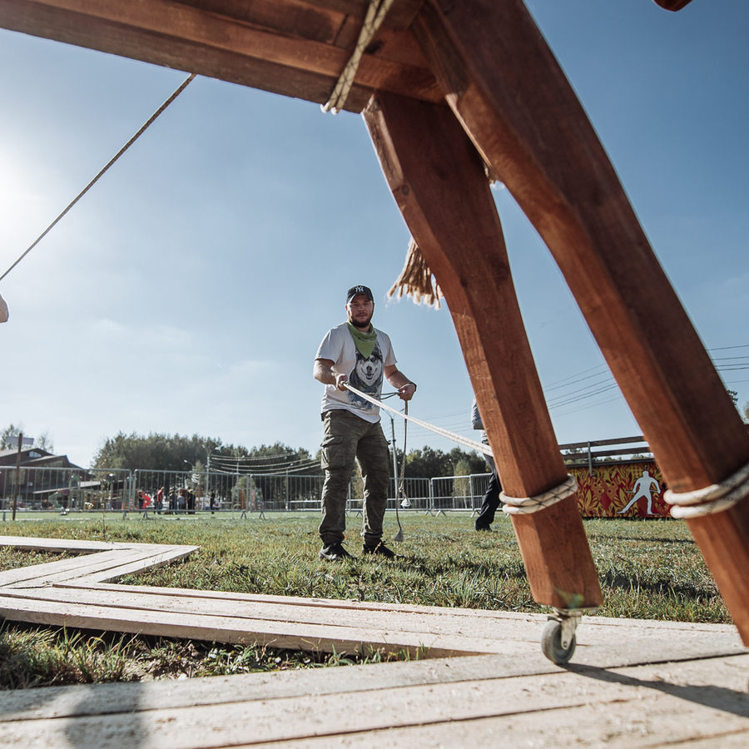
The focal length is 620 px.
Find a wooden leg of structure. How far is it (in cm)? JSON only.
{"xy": [485, 329], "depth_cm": 106.8}
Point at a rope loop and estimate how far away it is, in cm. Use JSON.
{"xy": [730, 485], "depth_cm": 77.5}
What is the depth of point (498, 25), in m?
0.923
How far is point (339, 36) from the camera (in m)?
1.012
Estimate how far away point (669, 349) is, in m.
0.829
